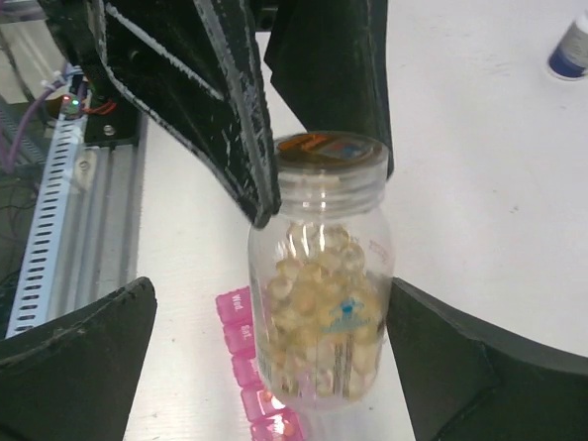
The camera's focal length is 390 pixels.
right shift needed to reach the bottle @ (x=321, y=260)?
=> yes
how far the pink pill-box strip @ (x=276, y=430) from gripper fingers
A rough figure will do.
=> approximately 0.20 m
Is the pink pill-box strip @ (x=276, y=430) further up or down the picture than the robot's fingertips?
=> down
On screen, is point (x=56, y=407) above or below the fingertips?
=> below
